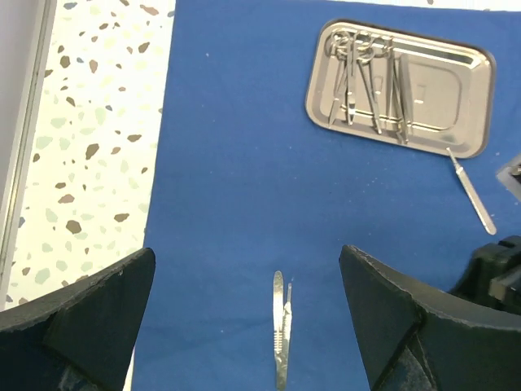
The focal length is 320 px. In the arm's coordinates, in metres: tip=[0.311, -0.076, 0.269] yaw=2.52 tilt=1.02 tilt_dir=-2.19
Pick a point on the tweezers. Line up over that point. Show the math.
Tweezers: pixel (282, 315)
Going straight down, the gripper lands at: (257, 253)
Gap right in the image ≈ 0.032 m
Gap up in the image ≈ -0.073 m
Image right, in the arm's axes = (cos(yaw), sin(yaw)) = (cos(2.52), sin(2.52)) = (-0.813, 0.582)
Image up, in the arm's axes = (-sin(yaw), cos(yaw)) = (-0.582, -0.813)
Move = gap right × image right + gap up × image up = 0.032 × (-0.813, 0.582) + (-0.073) × (-0.582, -0.813) = (0.016, 0.078) m
Goal = tip + move = (0.311, -0.076) + (0.016, 0.078) = (0.327, 0.002) m
Length of the move = √(0.016² + 0.078²) = 0.080 m
Lined up to begin with (within 0.02 m)? 0.080 ≥ 0.02, so no
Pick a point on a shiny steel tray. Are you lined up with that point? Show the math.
Shiny steel tray: pixel (449, 81)
Going straight down, the gripper lands at: (257, 253)
Gap right in the image ≈ 0.266 m
Gap up in the image ≈ 0.237 m
Image right, in the arm's axes = (cos(yaw), sin(yaw)) = (cos(2.52), sin(2.52)) = (-0.813, 0.582)
Image up, in the arm's axes = (-sin(yaw), cos(yaw)) = (-0.582, -0.813)
Move = gap right × image right + gap up × image up = 0.266 × (-0.813, 0.582) + 0.237 × (-0.582, -0.813) = (-0.354, -0.038) m
Goal = tip + move = (0.311, -0.076) + (-0.354, -0.038) = (-0.043, -0.114) m
Length of the move = √((-0.354)² + (-0.038)²) = 0.356 m
Lined up (within 0.02 m)? 0.356 ≥ 0.02, so no
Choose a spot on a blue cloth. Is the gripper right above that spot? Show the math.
Blue cloth: pixel (263, 191)
Going straight down, the gripper lands at: (257, 253)
Gap right in the image ≈ 0.007 m
Gap up in the image ≈ 0.079 m
Image right, in the arm's axes = (cos(yaw), sin(yaw)) = (cos(2.52), sin(2.52)) = (-0.813, 0.582)
Image up, in the arm's axes = (-sin(yaw), cos(yaw)) = (-0.582, -0.813)
Move = gap right × image right + gap up × image up = 0.007 × (-0.813, 0.582) + 0.079 × (-0.582, -0.813) = (-0.052, -0.060) m
Goal = tip + move = (0.311, -0.076) + (-0.052, -0.060) = (0.259, -0.136) m
Length of the move = √((-0.052)² + (-0.060)²) = 0.079 m
Lined up (within 0.02 m)? 0.079 ≥ 0.02, so no
